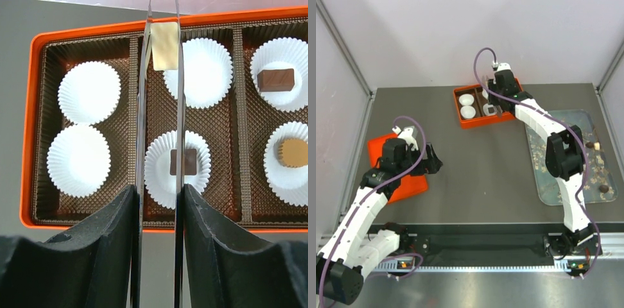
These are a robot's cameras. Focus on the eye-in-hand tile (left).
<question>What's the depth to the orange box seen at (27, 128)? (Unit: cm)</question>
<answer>approximately 24.9 centimetres</answer>
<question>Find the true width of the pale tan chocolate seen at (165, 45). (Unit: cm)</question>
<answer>approximately 1.5 centimetres</answer>
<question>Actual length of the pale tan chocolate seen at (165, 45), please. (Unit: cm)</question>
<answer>approximately 2.8 centimetres</answer>
